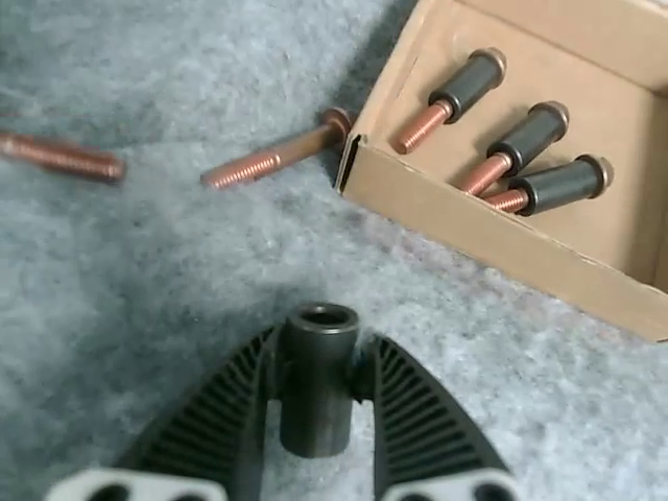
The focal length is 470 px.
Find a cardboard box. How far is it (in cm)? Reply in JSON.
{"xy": [592, 56], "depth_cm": 26.6}
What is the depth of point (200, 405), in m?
0.093
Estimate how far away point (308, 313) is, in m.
0.128
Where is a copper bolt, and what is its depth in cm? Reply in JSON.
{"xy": [256, 166], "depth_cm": 19.1}
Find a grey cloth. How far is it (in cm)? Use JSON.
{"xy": [136, 281], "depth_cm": 17.0}
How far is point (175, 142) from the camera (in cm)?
19.7
